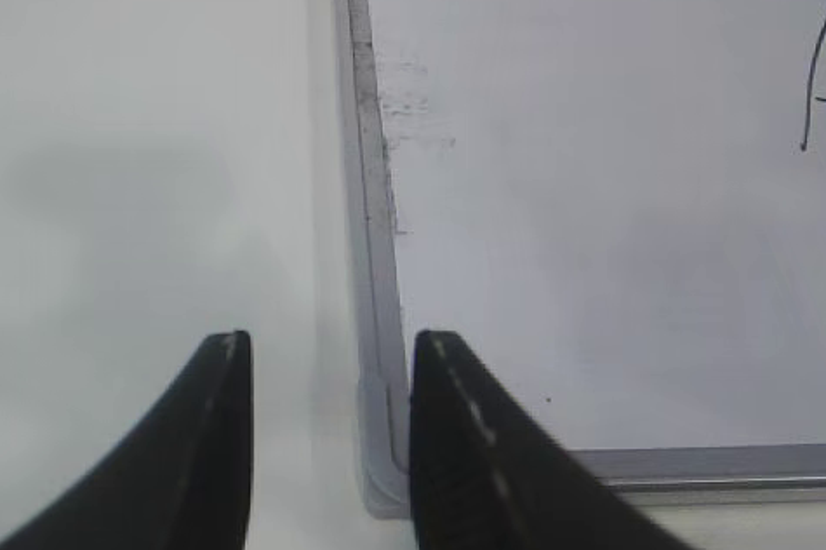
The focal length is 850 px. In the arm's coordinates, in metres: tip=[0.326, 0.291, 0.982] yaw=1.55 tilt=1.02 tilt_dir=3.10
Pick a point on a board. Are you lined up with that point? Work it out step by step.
Board: pixel (612, 162)
Spot straight below the gripper: below the image
Error right in the image ≈ 0.142 m
Error up in the image ≈ 0.199 m
Image right, in the arm's axes = (cos(yaw), sin(yaw)) = (cos(1.55), sin(1.55)) = (0.021, 1.000)
Image up, in the arm's axes = (-sin(yaw), cos(yaw)) = (-1.000, 0.021)
Move = error right × image right + error up × image up = 0.142 × (0.021, 1.000) + 0.199 × (-1.000, 0.021) = (-0.196, 0.146) m
New position = tip + move = (0.326, 0.291) + (-0.196, 0.146) = (0.130, 0.437) m
Distance to move = √((-0.196)² + 0.146²) = 0.244 m
Lined up (within 0.02 m)? 0.244 ≥ 0.02, so no
